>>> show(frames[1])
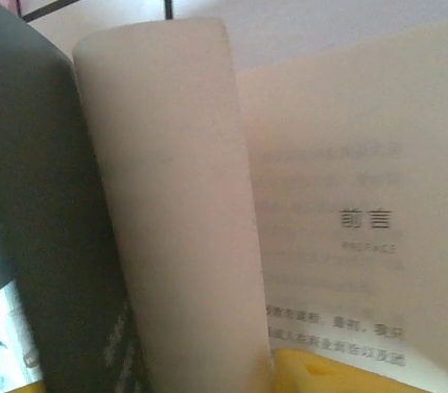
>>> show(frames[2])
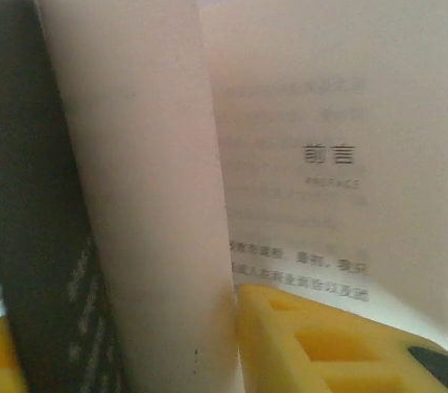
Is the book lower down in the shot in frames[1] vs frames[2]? yes
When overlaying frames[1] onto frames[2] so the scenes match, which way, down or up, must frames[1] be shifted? up
